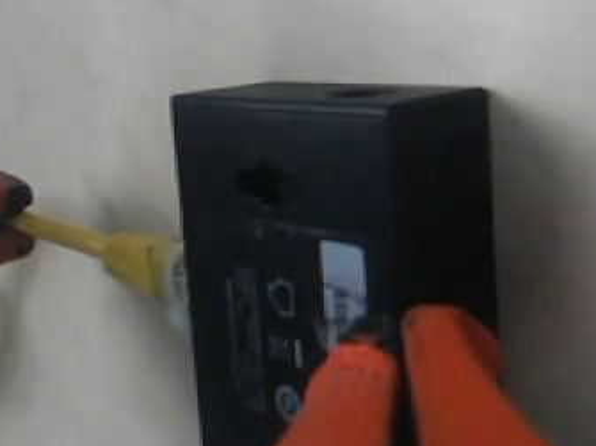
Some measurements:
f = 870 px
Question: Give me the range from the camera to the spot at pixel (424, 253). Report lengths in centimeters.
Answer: 11.5cm.

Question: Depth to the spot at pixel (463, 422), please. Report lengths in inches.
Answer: 3.5in.

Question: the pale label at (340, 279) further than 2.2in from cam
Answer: Yes.

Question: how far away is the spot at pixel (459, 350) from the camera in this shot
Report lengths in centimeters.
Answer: 10.4cm.

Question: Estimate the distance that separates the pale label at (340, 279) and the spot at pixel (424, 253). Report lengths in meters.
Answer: 0.012m.

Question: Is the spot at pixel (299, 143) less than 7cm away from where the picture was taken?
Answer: No.

